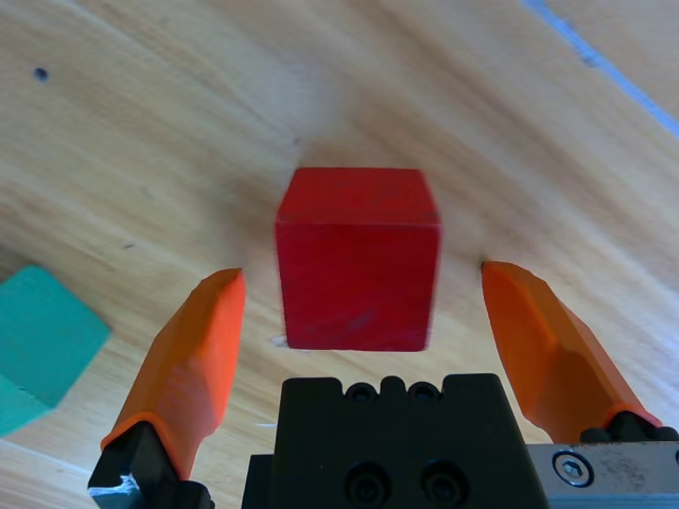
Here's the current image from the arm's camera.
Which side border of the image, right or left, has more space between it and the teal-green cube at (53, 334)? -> right
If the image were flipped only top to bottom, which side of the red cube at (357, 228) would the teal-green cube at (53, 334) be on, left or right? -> left
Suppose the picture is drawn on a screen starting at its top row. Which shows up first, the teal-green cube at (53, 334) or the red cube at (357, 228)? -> the red cube
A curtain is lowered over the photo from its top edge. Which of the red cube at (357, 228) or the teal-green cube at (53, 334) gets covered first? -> the red cube
